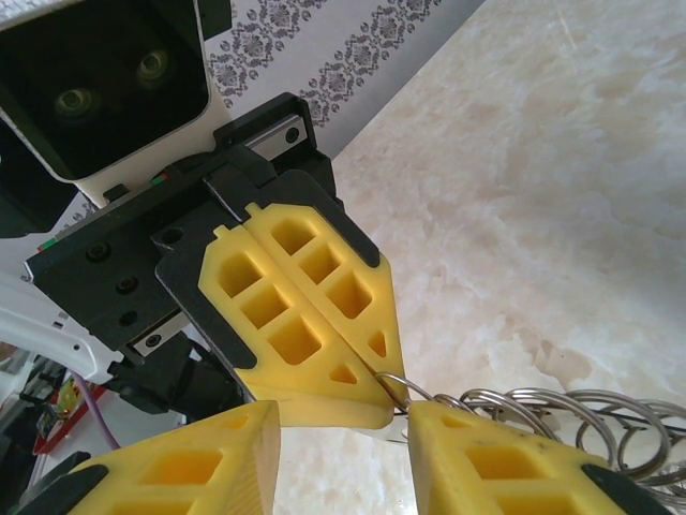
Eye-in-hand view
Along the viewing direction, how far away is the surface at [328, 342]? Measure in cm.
10.7 cm
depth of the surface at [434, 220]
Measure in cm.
45.9 cm
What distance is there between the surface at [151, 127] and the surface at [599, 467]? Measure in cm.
13.9 cm
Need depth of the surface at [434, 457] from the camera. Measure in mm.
70 mm
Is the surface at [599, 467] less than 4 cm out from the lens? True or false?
false
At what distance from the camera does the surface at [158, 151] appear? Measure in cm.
14.0 cm
